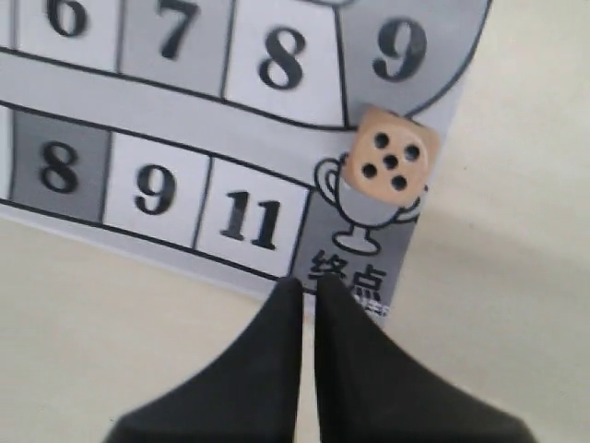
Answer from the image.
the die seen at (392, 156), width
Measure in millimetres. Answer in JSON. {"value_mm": 29}
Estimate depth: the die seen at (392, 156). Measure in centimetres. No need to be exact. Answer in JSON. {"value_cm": 17}
